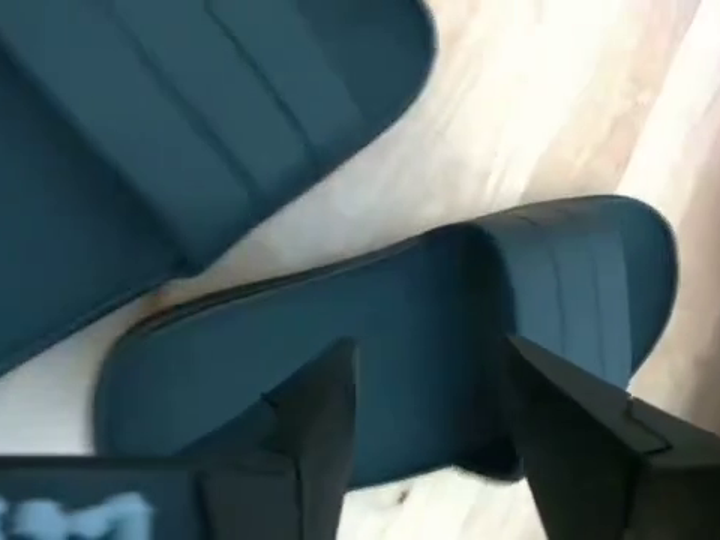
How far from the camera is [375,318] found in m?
0.176

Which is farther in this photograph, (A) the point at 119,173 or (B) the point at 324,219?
(B) the point at 324,219

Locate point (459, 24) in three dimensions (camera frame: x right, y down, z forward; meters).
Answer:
(0.043, -0.104, 0.204)

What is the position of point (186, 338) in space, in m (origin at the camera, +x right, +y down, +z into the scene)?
(-0.056, 0.022, 0.159)

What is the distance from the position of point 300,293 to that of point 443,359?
0.060 metres

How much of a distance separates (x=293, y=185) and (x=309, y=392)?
88 mm

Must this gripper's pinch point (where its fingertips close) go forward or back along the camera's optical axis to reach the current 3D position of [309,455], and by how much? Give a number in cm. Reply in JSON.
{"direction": "back", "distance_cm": 4.4}

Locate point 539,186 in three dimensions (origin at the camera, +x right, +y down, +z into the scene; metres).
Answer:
(0.083, -0.038, 0.219)

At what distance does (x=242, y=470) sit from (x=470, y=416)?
15.7 cm

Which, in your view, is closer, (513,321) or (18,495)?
(18,495)

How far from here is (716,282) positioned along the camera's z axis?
0.838 feet

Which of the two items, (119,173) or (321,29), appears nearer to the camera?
(119,173)

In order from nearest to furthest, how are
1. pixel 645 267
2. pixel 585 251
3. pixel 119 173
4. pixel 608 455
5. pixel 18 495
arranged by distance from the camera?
1. pixel 18 495
2. pixel 608 455
3. pixel 119 173
4. pixel 585 251
5. pixel 645 267

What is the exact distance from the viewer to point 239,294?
17.1cm

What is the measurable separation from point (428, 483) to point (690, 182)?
0.205 m

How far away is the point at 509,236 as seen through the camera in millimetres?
154

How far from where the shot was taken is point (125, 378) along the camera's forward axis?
0.158m

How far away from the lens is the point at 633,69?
0.233 m

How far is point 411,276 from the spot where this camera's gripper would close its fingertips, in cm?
7.2

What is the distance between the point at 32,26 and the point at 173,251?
0.208 ft

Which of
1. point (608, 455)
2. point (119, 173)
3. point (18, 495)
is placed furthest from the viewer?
point (119, 173)

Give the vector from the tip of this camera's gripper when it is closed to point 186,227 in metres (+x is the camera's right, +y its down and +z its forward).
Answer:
(-0.062, -0.031, 0.025)

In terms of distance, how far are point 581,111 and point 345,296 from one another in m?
0.147

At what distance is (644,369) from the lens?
0.797ft

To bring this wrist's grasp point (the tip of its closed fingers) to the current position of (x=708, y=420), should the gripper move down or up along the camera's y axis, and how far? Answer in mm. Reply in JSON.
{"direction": "down", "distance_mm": 63}

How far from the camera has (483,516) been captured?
0.725ft

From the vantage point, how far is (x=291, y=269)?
189 mm
